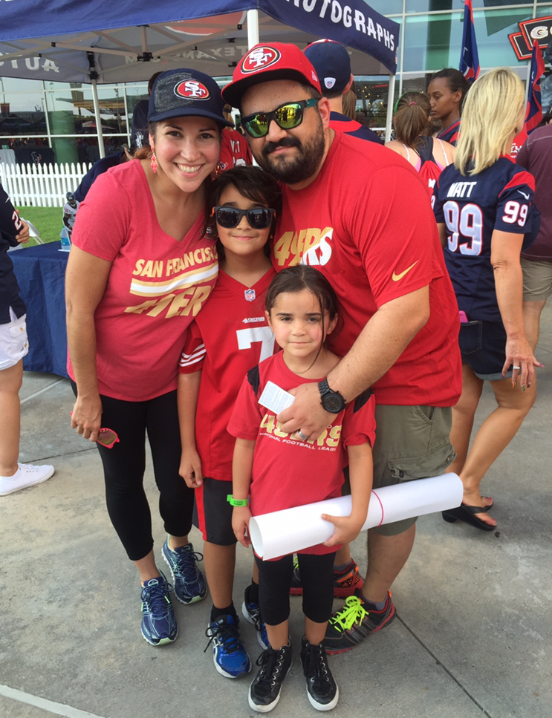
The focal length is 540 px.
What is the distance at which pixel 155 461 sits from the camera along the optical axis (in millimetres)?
2127

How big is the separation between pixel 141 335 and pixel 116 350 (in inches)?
4.5

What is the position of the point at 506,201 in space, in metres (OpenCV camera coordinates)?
(1.00, -0.69, 2.33)

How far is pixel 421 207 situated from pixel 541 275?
2.28m

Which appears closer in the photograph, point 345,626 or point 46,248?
point 345,626

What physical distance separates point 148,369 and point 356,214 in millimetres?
891

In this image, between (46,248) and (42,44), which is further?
(42,44)

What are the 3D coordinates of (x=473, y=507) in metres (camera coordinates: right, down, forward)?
(1.01, 0.76, 2.74)

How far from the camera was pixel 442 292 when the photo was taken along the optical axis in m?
1.73

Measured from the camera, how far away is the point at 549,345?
17.0 ft

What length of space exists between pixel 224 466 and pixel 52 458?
2.02 m

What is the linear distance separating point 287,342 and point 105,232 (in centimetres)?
66

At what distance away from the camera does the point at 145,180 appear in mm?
1729

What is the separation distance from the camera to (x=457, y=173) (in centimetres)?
254

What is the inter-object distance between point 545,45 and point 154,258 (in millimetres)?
11128

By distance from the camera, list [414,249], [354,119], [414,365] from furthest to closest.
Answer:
[354,119] > [414,365] > [414,249]

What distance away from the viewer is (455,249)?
2.64 metres

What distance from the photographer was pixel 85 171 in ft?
42.4

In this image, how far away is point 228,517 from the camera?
6.23ft

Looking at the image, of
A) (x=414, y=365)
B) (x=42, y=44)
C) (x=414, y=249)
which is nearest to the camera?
(x=414, y=249)

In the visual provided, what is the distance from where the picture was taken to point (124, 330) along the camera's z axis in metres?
1.84

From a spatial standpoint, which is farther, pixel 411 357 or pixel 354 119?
pixel 354 119

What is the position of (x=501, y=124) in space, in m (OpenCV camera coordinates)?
(0.99, -1.03, 2.36)
